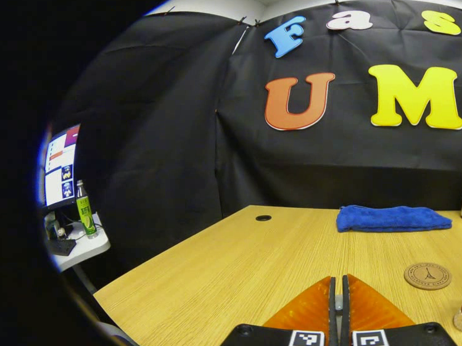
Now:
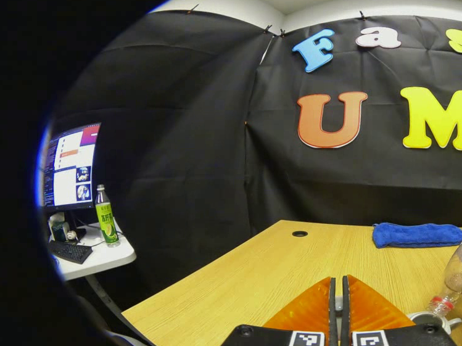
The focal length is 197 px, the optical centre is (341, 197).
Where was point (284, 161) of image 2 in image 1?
[252, 146]
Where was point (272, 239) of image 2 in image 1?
[234, 224]
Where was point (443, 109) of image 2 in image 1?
[415, 86]
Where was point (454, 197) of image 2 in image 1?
[429, 177]
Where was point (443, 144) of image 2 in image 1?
[414, 121]
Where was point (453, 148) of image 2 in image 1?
[426, 126]
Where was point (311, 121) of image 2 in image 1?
[278, 104]
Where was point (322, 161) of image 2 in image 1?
[288, 143]
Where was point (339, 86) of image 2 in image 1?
[307, 68]
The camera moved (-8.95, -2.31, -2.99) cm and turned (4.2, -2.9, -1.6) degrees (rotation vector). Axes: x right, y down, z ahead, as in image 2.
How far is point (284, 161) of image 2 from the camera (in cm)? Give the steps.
Same point in image 1: (252, 146)
Lens distortion: too large to triangulate
Depth ≈ 84.9 cm
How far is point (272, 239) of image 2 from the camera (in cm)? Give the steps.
Same point in image 1: (234, 224)
Lens distortion: too large to triangulate
Depth ≈ 57.7 cm
